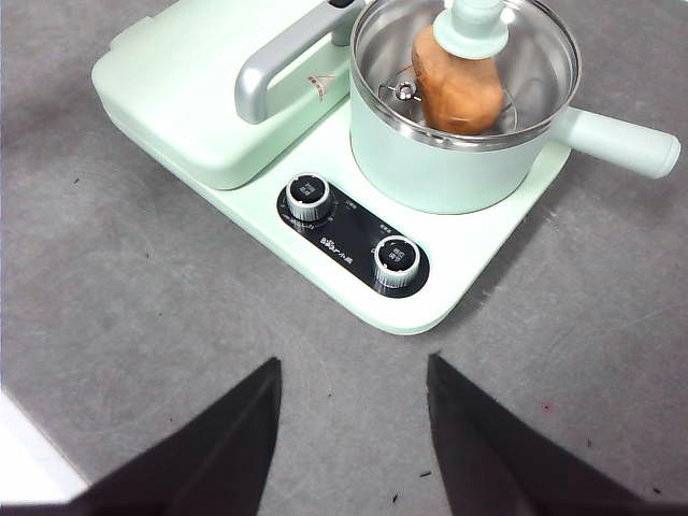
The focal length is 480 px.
What's the camera's distance to pixel (195,410)?
A: 17.1 centimetres
B: 36.4 centimetres
=> B
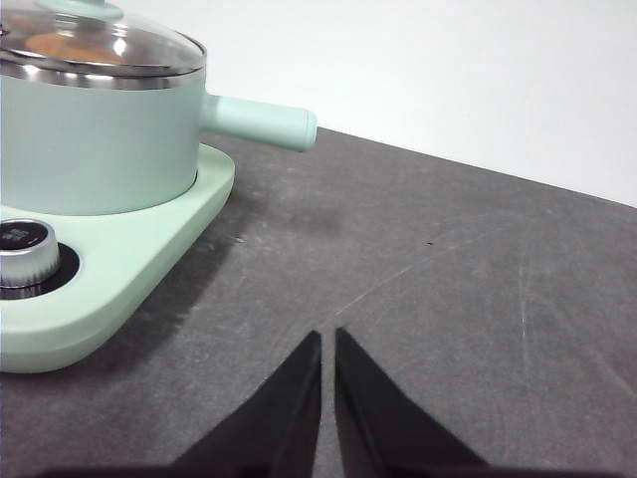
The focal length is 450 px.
What's the camera's distance to pixel (473,58)?
A: 135.0 centimetres
B: 14.4 centimetres
C: 30.3 centimetres
D: 64.0 centimetres
=> D
